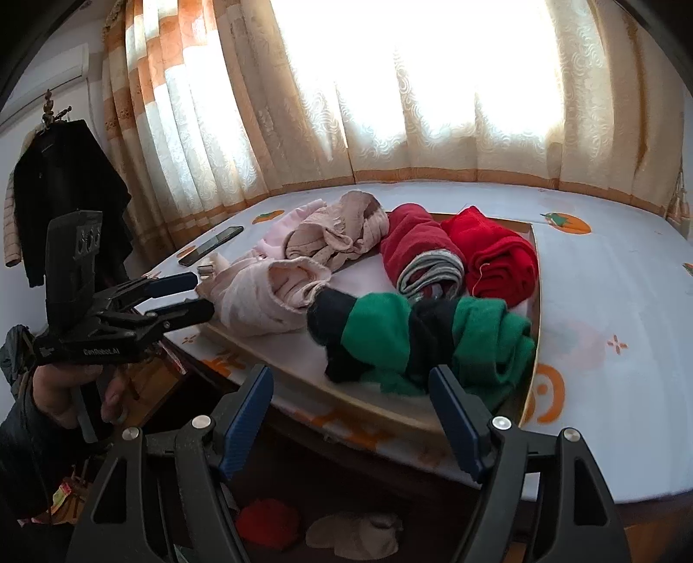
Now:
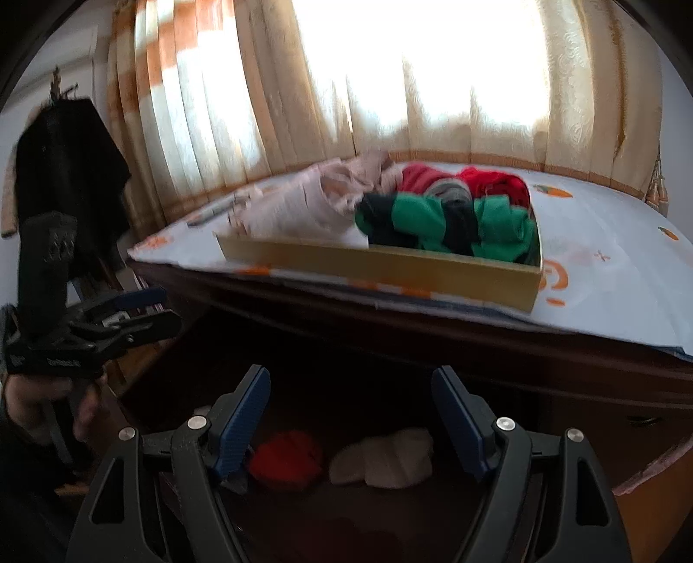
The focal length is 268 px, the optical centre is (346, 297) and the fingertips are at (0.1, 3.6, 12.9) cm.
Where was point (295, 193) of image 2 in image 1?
[246, 283]
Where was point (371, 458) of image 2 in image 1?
[339, 534]
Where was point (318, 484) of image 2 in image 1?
[294, 546]
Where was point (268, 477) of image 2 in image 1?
[248, 539]
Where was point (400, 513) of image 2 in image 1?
out of view
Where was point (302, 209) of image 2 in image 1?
[253, 304]
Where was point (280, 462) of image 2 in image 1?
[260, 526]
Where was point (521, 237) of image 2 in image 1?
[505, 379]
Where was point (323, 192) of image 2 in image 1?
[270, 288]
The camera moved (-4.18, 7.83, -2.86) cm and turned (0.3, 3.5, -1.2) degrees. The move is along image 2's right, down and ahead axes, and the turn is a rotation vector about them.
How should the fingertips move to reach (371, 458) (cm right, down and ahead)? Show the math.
In image 1: (339, 534)
Lens distortion: too large to triangulate
Depth by eye ~ 18.9 cm
Right of the camera ~ 2.0 cm
Down from the camera ~ 13.2 cm
Offset = (right, down, depth) - fingertips = (2.0, 13.2, 18.9) - (0.1, 3.6, 12.9) = (1.9, 9.6, 6.0) cm
Between the fingers? no
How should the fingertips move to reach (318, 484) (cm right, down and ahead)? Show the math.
In image 1: (294, 546)
Lens distortion: too large to triangulate
Depth by eye ~ 19.1 cm
Right of the camera ~ -2.5 cm
Down from the camera ~ 16.4 cm
Offset = (right, down, depth) - fingertips = (-2.5, 16.4, 19.1) - (0.1, 3.6, 12.9) = (-2.6, 12.8, 6.2) cm
Between the fingers? no
